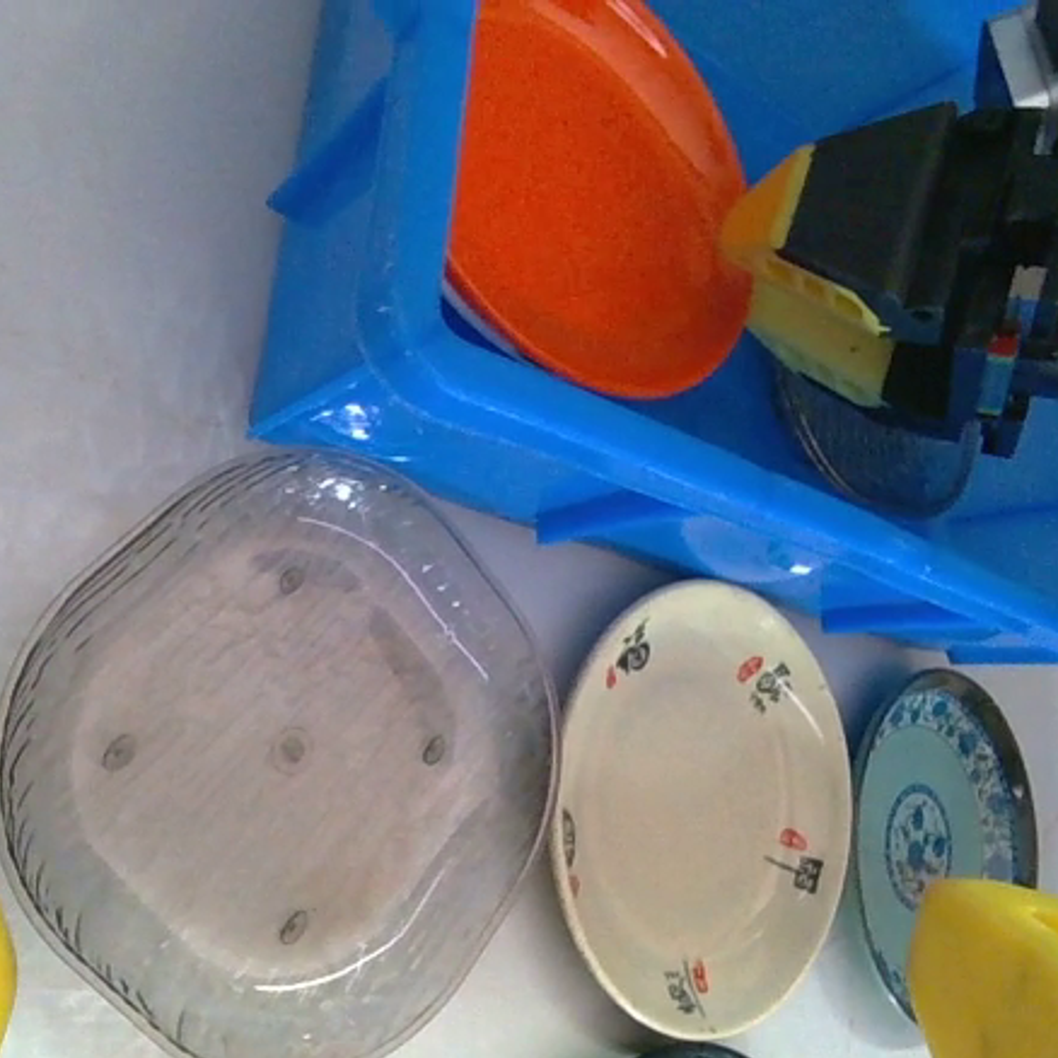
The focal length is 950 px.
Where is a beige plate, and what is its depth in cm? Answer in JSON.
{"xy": [701, 827], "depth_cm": 33.5}
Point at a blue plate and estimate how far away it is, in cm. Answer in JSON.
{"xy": [943, 798], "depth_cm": 42.9}
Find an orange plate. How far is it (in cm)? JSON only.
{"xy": [600, 175], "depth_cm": 31.5}
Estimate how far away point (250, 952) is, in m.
0.239
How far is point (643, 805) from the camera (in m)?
0.320
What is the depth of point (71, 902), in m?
0.216
